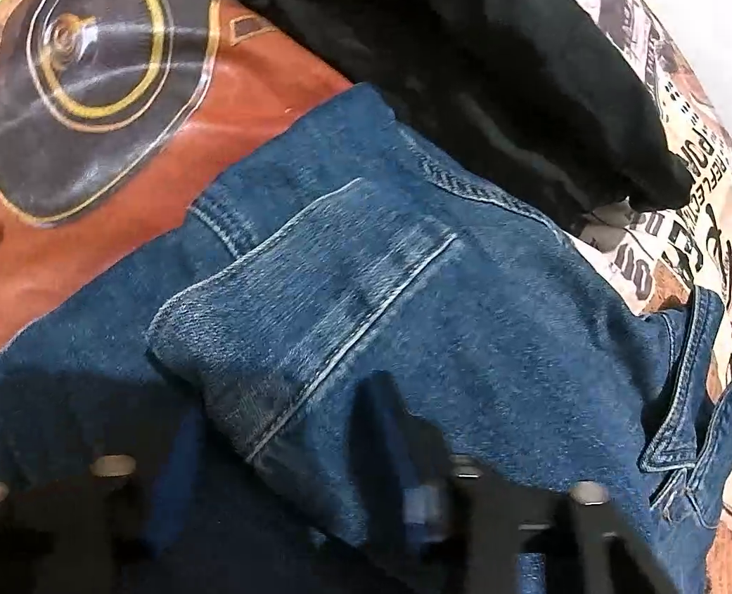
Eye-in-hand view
Estimate the depth separation of the spot at [242, 147] relative to the spot at [115, 243].
[A] 4.6 cm [B] 0.9 cm [C] 2.7 cm [D] 1.5 cm
Answer: C
the spot at [250, 63] vs the spot at [26, 253], which is further away
[A] the spot at [26, 253] [B] the spot at [250, 63]
Answer: B
How much distance separates the camera from the spot at [100, 584]?
[A] 2.3 cm [B] 1.3 cm [C] 4.2 cm
Answer: C
Straight-line distance, the spot at [115, 243] to the spot at [605, 148]?
[A] 15.1 cm [B] 21.4 cm
Answer: B
Would the spot at [88, 158] be farther from the viewpoint than the spot at [605, 148]?
[A] No [B] Yes
Answer: A
